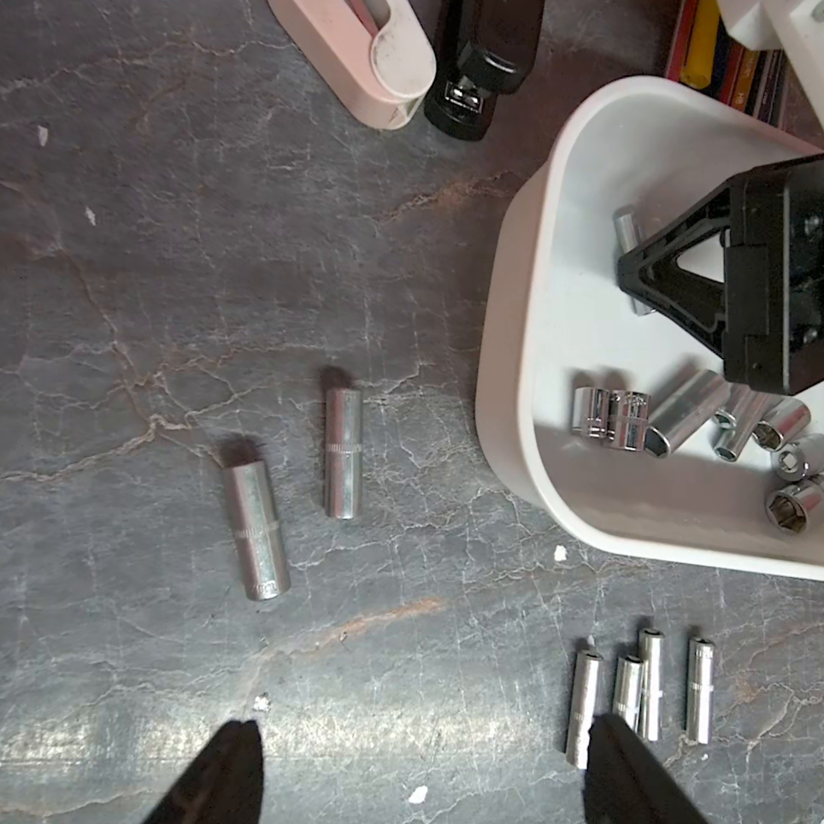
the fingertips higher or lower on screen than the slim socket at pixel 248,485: Lower.
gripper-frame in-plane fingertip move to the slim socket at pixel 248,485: 6.4 cm to the left, 2.8 cm down.
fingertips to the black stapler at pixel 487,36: 22.0 cm.
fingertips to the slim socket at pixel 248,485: 13.6 cm.
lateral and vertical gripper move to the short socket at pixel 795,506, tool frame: 19.9 cm to the right, 8.9 cm down.
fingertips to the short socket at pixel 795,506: 28.9 cm.
